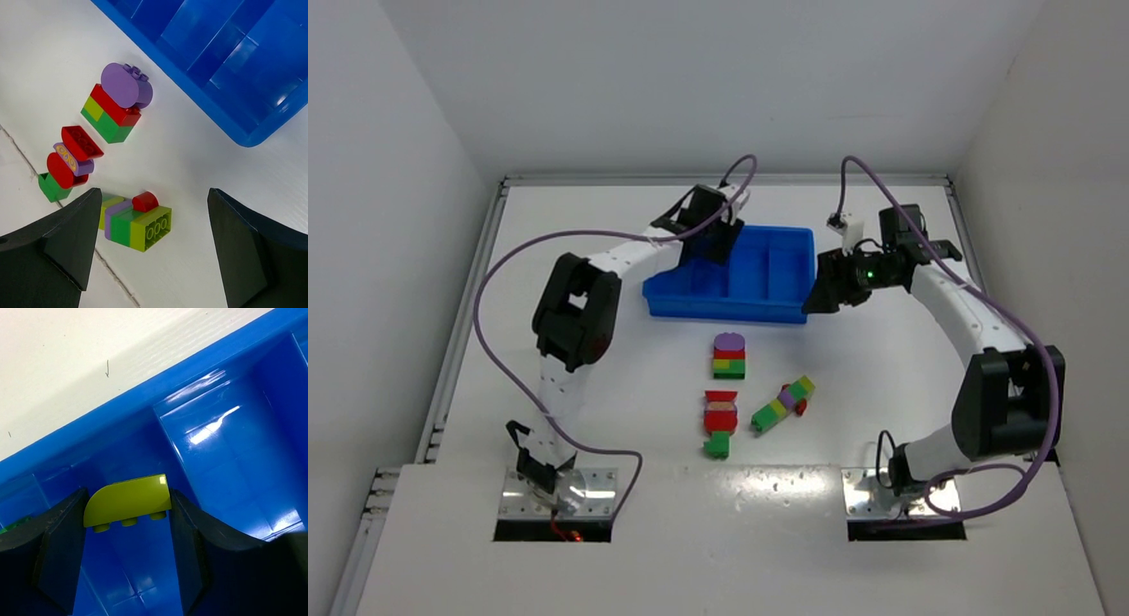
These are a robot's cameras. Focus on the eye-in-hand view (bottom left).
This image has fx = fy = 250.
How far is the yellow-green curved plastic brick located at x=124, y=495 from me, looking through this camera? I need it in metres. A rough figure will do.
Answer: Roughly 0.14 metres.
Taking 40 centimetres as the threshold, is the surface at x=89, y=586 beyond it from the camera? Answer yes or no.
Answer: No.
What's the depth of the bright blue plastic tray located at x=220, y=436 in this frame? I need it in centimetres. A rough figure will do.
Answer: About 20 centimetres from the camera.
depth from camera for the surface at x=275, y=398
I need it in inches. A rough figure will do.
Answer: It's roughly 7 inches from the lens.
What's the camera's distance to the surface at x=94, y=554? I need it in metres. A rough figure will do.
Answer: It's roughly 0.21 metres from the lens.
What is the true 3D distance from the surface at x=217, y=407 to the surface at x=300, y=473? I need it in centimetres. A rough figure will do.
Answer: I get 8 centimetres.
